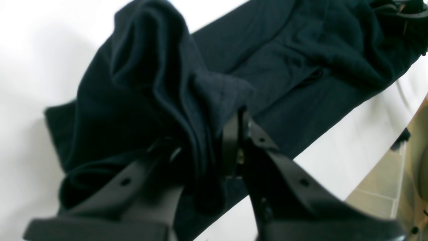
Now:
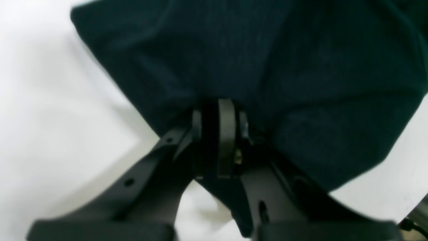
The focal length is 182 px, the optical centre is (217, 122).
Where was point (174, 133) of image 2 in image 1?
on the gripper
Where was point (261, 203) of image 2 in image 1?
on the gripper
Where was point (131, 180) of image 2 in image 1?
on the gripper
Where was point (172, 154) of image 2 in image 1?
on the gripper
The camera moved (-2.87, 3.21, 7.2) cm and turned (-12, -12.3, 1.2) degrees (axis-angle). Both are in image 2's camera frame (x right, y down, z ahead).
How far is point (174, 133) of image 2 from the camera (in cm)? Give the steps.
Same point in image 1: it moves with the camera, so can't triangulate
Depth by eye ≈ 8.7 cm
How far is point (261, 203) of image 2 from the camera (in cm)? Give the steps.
Same point in image 1: it moves with the camera, so can't triangulate
Depth by eye ≈ 7.8 cm
